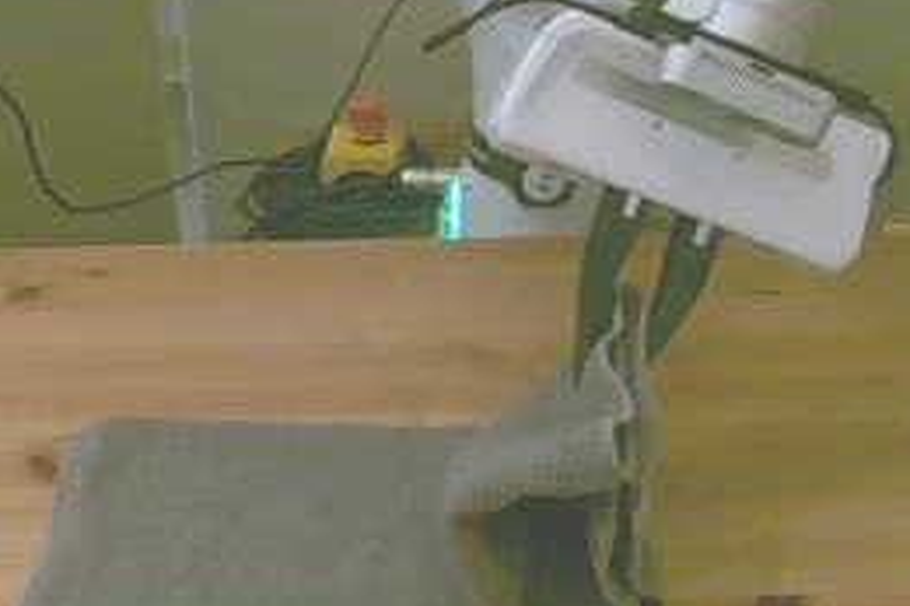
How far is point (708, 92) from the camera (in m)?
0.68
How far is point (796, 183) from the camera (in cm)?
68.9
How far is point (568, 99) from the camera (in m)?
0.67
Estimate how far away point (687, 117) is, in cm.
68.4
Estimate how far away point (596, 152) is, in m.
0.68
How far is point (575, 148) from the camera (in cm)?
67.5
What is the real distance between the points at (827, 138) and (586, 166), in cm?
12.5
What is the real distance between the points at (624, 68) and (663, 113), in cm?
2.9
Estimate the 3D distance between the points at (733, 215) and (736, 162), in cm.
2.6
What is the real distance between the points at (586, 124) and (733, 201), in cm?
8.4
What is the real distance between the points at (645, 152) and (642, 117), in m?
0.02
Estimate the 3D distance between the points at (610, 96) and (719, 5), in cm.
6.5
